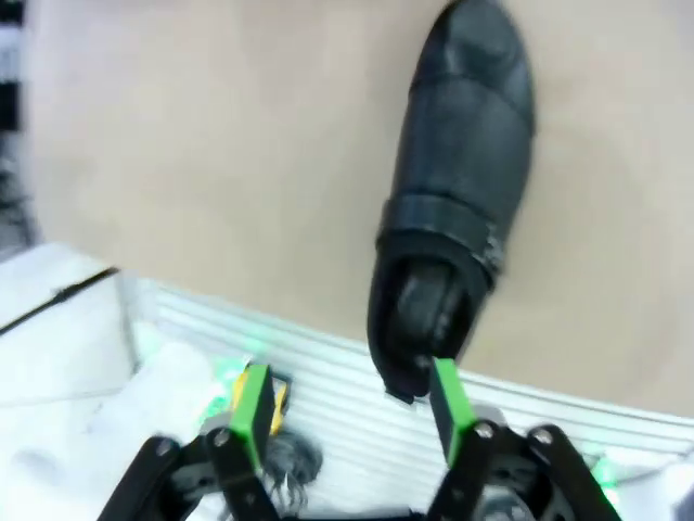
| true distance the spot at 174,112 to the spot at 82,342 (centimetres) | 58.4 |
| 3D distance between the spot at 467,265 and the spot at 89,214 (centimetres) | 44.0 |
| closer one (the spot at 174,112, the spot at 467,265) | spot at 467,265 |
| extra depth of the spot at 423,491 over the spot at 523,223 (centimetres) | 34.1 |
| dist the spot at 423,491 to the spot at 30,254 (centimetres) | 172.4 |
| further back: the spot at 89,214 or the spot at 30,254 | spot at 30,254 |
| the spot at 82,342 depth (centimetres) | 66.4 |
